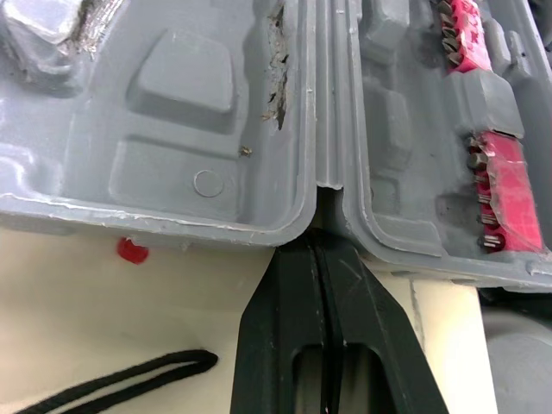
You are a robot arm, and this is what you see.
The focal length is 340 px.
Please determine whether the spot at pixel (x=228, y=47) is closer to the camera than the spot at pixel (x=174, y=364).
No.
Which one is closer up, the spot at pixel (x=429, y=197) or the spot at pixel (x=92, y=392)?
The spot at pixel (x=92, y=392).
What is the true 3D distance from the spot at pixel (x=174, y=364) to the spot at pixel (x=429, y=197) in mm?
~97 mm.
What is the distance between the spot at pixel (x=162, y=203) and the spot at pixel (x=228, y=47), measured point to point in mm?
~58 mm.
